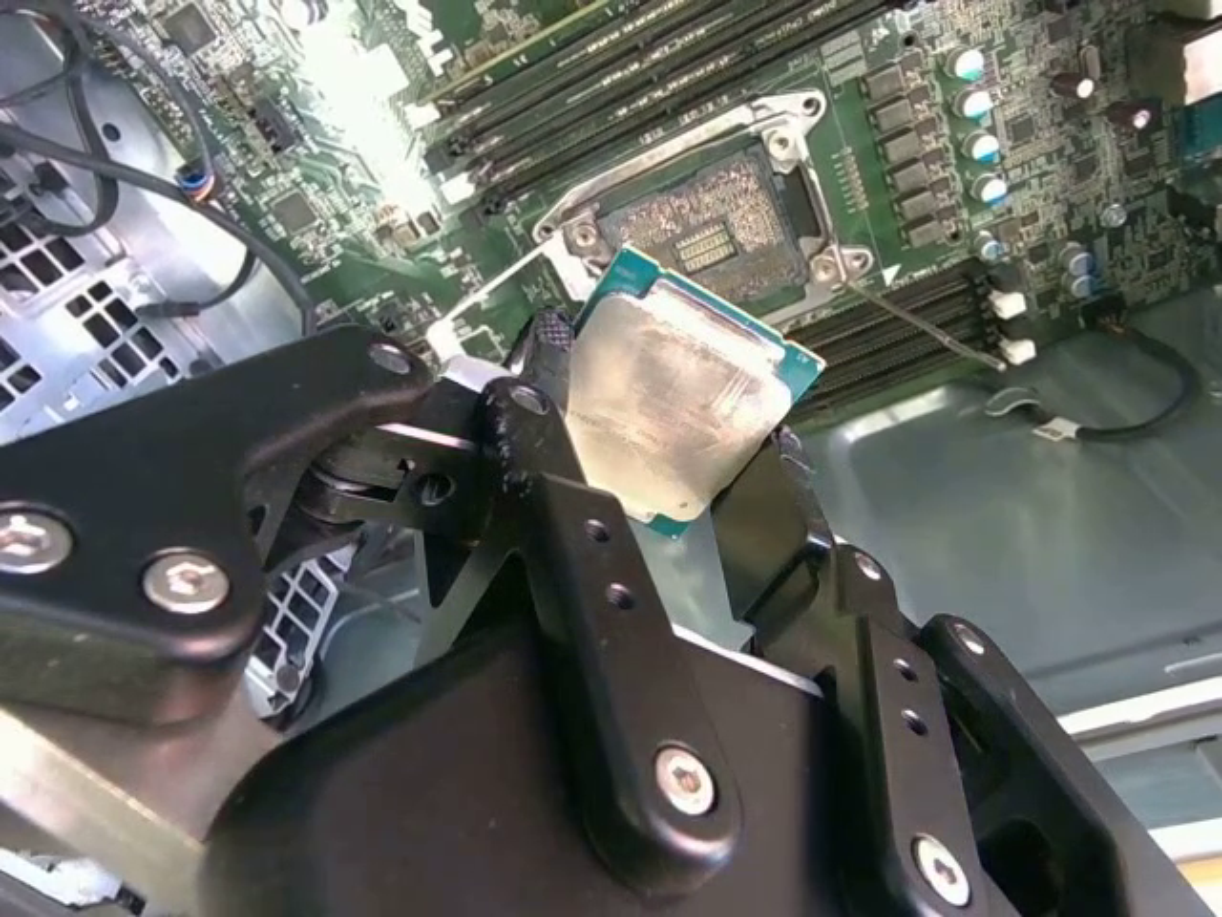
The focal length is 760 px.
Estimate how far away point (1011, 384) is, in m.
0.278
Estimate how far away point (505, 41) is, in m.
0.227
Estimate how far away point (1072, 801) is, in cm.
8.7
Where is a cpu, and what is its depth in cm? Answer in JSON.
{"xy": [673, 392], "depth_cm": 14.2}
